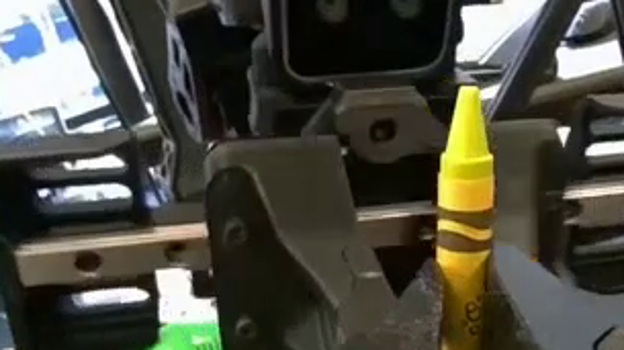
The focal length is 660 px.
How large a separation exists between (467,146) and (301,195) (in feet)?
0.179

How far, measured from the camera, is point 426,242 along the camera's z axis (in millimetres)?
159

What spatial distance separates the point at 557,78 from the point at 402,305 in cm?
70.6

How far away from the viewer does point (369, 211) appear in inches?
6.30

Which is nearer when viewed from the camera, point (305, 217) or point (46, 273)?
point (305, 217)

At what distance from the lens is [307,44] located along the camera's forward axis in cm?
16.4

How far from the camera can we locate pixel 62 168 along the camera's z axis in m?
0.159

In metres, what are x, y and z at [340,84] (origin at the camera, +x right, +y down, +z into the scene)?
(0.008, -0.023, 0.168)

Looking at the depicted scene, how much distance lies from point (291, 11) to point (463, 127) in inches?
2.98

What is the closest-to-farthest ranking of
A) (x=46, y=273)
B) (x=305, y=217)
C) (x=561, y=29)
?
(x=305, y=217)
(x=46, y=273)
(x=561, y=29)

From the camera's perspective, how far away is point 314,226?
0.454 ft

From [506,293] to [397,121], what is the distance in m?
0.079

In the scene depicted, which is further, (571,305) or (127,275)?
(127,275)

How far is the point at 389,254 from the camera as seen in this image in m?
0.160

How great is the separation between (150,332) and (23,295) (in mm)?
31

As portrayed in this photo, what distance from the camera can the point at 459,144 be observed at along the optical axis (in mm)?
95

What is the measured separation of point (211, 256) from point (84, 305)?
0.038 meters

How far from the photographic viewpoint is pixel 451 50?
0.559 ft

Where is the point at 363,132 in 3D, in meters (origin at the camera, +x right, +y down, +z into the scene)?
(0.012, -0.010, 0.156)

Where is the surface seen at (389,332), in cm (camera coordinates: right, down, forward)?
(0.9, 1.8, 7.8)

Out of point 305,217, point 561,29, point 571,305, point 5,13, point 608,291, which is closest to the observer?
point 571,305

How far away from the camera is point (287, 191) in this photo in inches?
5.60
